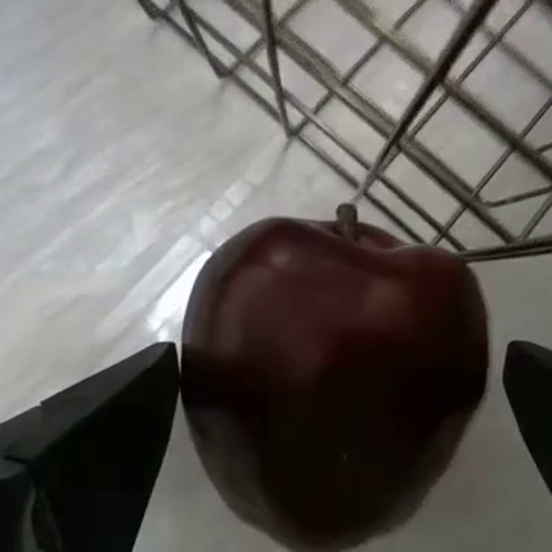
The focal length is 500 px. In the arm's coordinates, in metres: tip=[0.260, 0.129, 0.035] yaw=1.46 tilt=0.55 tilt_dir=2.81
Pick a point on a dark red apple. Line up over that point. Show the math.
Dark red apple: at (333, 376)
Spot straight below the gripper: (342, 367)
Offset right in the image ≈ -0.006 m
Offset up in the image ≈ -0.002 m
Image right, in the arm's axes = (cos(yaw), sin(yaw)) = (cos(1.46), sin(1.46)) = (0.111, 0.994)
Image up, in the arm's axes = (-sin(yaw), cos(yaw)) = (-0.994, 0.111)
Move = offset right · image right + offset up · image up = -0.006 · (0.111, 0.994) + (-0.002) · (-0.994, 0.111) = (0.001, -0.006) m
Target = tip + move = (0.260, 0.129) + (0.001, -0.006) = (0.261, 0.123) m
Length of the move = √(0.001² + (-0.006)²) = 0.006 m
Lined up before the move (within 0.02 m)? 0.006 < 0.02, so yes
